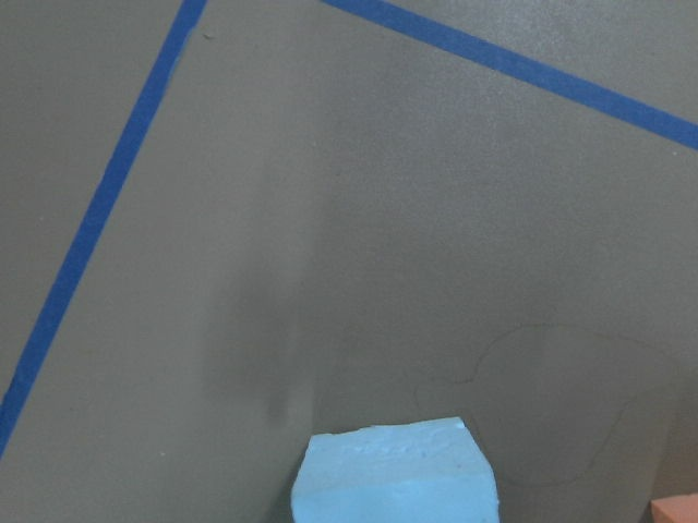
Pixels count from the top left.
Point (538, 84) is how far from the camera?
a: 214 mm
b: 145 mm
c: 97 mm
a: 214 mm
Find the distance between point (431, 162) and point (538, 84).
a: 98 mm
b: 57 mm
b: 57 mm
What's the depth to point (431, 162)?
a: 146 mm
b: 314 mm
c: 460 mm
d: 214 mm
d: 214 mm
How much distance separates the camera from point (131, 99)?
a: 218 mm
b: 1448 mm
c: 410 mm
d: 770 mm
a: 218 mm
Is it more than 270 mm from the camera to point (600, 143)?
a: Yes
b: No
b: No
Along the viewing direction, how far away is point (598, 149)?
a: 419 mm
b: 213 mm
b: 213 mm
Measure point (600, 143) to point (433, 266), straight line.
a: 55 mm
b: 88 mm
b: 88 mm
